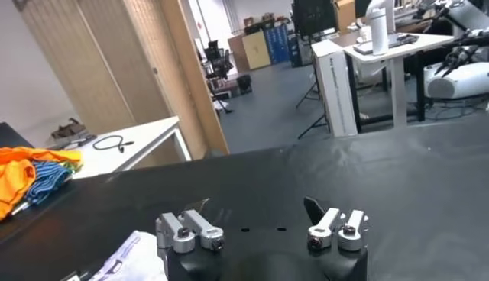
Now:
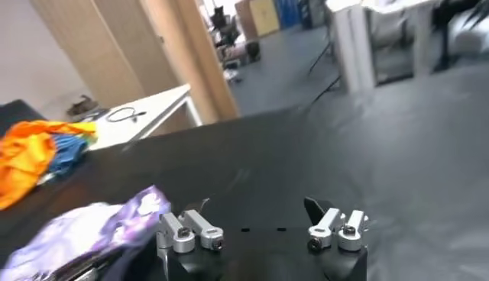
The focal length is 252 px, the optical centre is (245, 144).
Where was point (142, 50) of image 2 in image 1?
[135, 79]
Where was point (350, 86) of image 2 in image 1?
[333, 128]
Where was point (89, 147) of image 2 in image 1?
[71, 176]
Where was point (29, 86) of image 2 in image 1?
[15, 107]
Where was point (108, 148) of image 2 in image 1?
[91, 178]
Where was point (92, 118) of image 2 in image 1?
[78, 144]
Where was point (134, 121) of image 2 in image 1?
[121, 150]
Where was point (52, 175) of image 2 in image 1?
[27, 204]
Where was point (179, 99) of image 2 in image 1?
[167, 130]
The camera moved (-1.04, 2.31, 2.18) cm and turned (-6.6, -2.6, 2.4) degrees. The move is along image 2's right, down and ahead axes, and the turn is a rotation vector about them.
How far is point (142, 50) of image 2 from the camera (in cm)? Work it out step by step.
Same point in image 1: (135, 79)
Lens distortion: small
Corrected for the turn = (135, 79) rotated by (6.6, 2.6, -2.4) degrees = (141, 53)
Disparity in y = 53 - 50 = 3 px, too small to triangulate
Depth by eye ≈ 204.3 cm
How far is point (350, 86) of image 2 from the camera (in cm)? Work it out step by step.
Same point in image 1: (333, 128)
Lens distortion: small
Corrected for the turn = (333, 128) rotated by (6.6, 2.6, -2.4) degrees = (346, 94)
Disparity in y = 94 - 86 = 8 px, too small to triangulate
Depth by eye ≈ 120.3 cm
